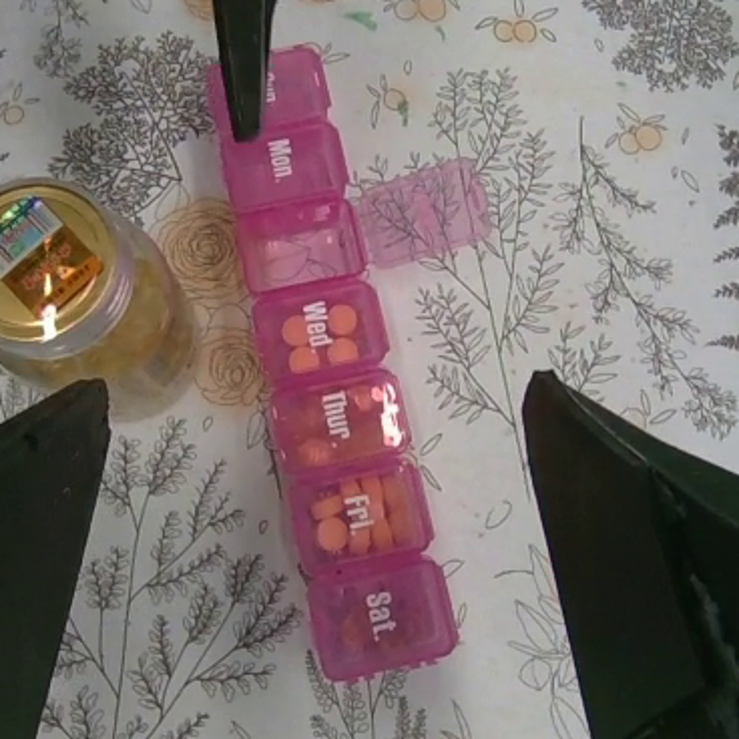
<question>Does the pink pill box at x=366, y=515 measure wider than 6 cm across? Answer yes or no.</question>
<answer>no</answer>
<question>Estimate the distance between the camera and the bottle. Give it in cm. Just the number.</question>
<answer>17.1</answer>
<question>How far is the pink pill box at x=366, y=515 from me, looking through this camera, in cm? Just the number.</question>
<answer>22.8</answer>
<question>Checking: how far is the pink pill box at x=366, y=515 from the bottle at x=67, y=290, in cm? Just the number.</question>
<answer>11.0</answer>
